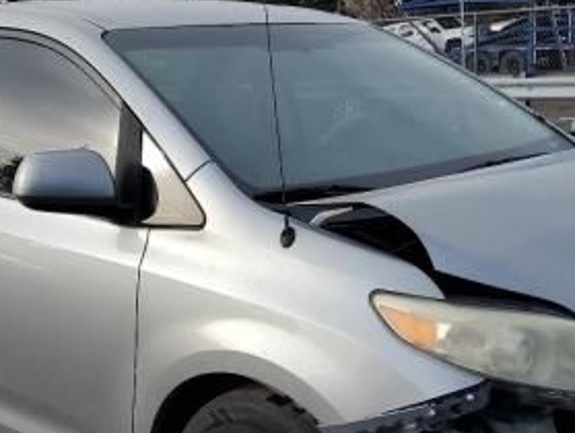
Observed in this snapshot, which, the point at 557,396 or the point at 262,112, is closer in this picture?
the point at 557,396

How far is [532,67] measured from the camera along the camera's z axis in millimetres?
19446

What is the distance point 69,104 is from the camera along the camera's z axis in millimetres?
3595

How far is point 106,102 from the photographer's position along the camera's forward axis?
3478 millimetres

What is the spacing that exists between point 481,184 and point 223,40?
1123 millimetres

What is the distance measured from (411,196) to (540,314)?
567 millimetres

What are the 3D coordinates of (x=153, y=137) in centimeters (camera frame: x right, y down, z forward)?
(-40, -23, 332)

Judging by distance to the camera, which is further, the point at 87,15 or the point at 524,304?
the point at 87,15

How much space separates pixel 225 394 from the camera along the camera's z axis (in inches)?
119

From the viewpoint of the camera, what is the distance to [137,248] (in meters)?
3.25

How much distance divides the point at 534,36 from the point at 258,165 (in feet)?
55.6

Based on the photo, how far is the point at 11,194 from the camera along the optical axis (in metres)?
3.70

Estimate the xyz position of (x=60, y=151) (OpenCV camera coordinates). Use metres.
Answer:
(-0.67, -0.19, 3.25)

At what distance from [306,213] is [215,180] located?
0.94ft

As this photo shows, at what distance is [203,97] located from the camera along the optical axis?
11.6 ft

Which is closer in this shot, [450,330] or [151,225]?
[450,330]

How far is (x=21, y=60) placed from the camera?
12.5ft

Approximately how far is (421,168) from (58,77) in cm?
122

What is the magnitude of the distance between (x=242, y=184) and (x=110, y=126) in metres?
0.51

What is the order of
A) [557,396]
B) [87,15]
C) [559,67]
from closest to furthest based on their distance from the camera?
[557,396] < [87,15] < [559,67]

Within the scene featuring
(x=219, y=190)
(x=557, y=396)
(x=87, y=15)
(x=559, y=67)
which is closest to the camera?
(x=557, y=396)

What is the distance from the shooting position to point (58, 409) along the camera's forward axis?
353 centimetres

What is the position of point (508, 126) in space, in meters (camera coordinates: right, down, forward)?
(0.81, -0.33, 4.17)
